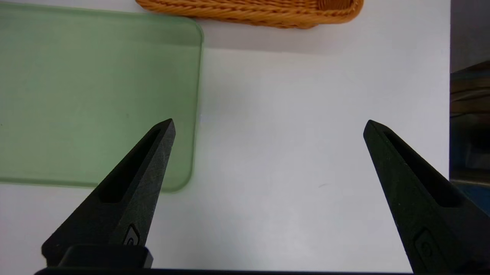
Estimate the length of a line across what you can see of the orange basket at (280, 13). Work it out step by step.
Physical size ≈ 22.8 cm
Edge pixels: (175, 14), (357, 14)
Apparent size = 357 − 175 = 182 px
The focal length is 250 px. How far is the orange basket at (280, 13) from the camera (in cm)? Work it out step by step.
Depth = focal length × physical size ÷ apparent size = 250 × 22.8 ÷ 182 = 31.3 cm
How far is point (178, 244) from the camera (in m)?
0.37
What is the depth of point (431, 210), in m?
0.07
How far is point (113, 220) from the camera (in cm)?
6.7
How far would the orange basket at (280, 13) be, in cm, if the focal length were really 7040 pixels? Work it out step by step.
Depth = focal length × physical size ÷ apparent size = 7040 × 22.8 ÷ 182 = 881.9 cm
